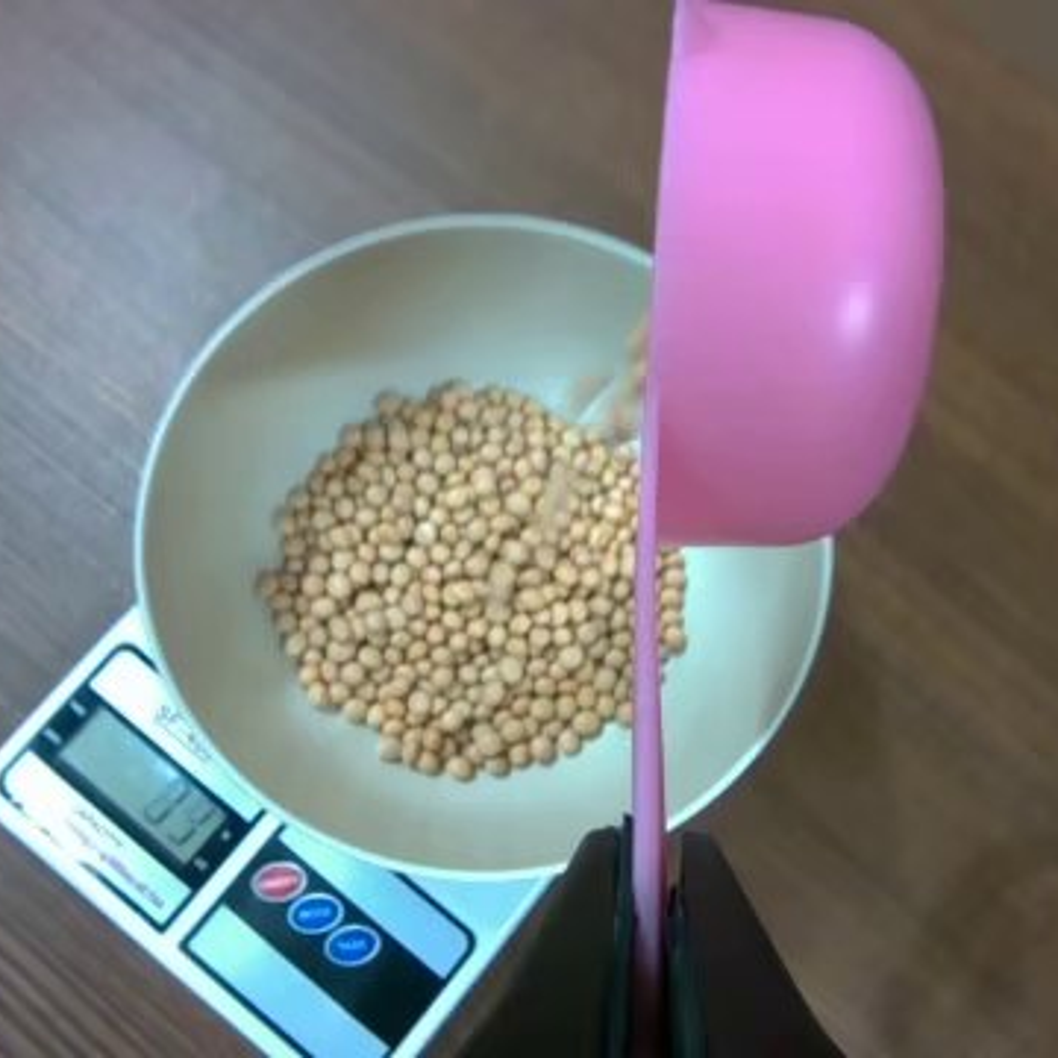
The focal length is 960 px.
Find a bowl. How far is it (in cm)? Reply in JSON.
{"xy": [480, 298], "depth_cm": 27.2}
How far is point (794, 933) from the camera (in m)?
0.314
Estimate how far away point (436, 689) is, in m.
0.270
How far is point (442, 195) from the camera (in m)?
0.374
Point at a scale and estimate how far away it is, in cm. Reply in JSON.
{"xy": [330, 950], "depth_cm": 27.6}
